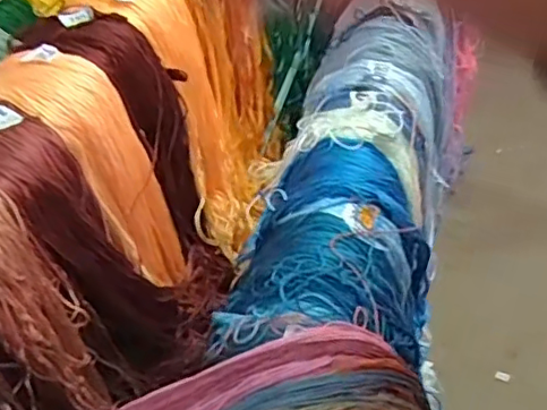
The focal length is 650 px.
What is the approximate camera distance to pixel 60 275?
376 millimetres

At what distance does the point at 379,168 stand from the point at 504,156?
145.5cm

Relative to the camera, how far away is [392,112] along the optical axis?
0.442 metres

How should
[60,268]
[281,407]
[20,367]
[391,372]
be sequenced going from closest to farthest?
[281,407], [391,372], [20,367], [60,268]

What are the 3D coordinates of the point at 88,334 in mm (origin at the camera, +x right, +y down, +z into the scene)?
(-114, 80, 412)

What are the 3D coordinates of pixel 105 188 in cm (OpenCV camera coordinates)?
(-10.2, -1.0, 40.4)

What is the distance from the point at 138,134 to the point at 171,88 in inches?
1.90

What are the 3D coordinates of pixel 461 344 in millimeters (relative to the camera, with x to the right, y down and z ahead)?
(410, 305, 1410)

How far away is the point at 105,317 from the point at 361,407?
0.193m

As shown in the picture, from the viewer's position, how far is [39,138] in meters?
0.357

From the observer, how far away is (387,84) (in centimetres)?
46.0

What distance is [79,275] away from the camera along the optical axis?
0.391 metres

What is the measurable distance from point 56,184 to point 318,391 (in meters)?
0.182

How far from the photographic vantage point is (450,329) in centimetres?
142.3

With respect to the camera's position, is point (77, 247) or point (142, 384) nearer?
point (77, 247)

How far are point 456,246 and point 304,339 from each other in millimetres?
1271

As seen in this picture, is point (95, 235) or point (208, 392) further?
point (95, 235)

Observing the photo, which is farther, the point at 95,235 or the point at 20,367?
the point at 95,235

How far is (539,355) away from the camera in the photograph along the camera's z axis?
4.580 feet

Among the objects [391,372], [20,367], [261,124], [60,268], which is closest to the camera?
[391,372]

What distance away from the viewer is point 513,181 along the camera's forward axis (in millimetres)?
1777

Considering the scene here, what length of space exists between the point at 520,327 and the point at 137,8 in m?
1.233

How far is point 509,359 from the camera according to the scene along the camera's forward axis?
1.392 metres
